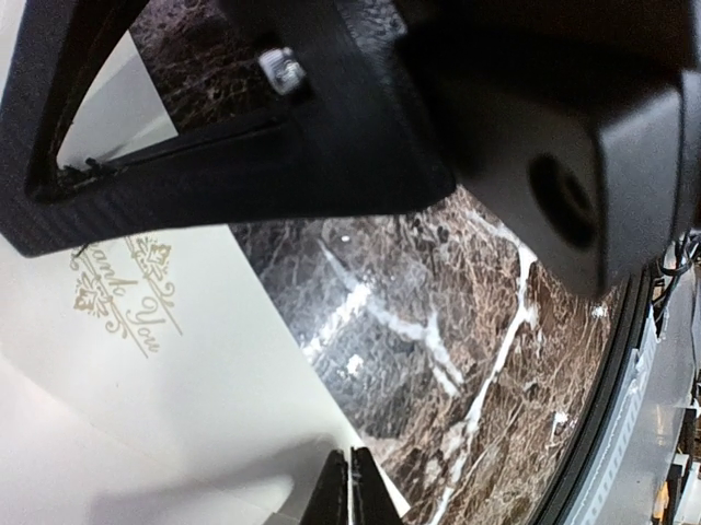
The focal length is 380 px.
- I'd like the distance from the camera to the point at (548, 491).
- 15.9 centimetres
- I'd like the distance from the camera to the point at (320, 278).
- 9.8 centimetres
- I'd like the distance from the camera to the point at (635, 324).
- 24.0 centimetres
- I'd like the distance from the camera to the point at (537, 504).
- 15.3 centimetres
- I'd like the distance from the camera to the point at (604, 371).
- 19.8 centimetres
